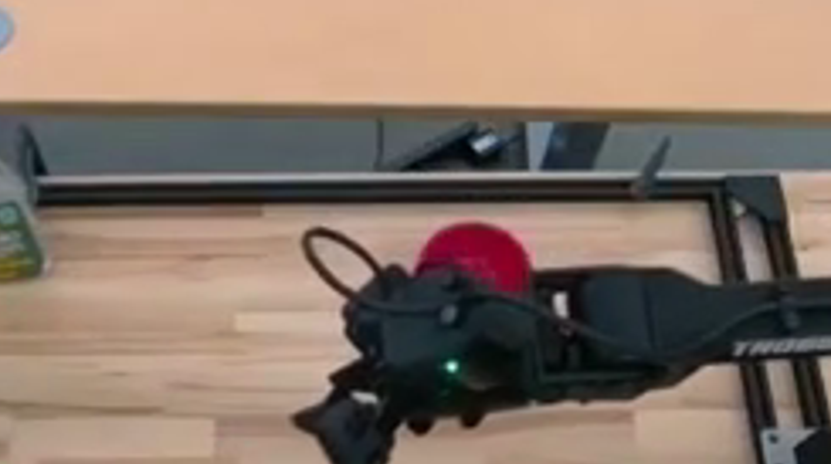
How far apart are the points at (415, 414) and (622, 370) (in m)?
0.160
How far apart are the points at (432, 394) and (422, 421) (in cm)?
3.3
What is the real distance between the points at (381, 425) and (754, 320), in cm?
24.0
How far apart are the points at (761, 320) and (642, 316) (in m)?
0.071
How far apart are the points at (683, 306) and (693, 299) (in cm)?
0.9
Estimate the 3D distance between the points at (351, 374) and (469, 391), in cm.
15.0
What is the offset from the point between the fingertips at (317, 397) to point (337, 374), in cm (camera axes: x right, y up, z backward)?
1.6, 1.8, -1.4
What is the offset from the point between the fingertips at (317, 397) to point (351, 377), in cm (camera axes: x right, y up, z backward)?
2.6, 1.5, -0.9
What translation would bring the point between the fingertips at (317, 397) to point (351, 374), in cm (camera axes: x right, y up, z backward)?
2.6, 1.8, -0.7
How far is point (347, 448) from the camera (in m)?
0.694
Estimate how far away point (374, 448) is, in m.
0.709
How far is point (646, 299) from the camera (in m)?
0.640
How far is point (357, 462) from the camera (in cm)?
69.8
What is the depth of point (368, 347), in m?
0.704
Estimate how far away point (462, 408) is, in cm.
71.4
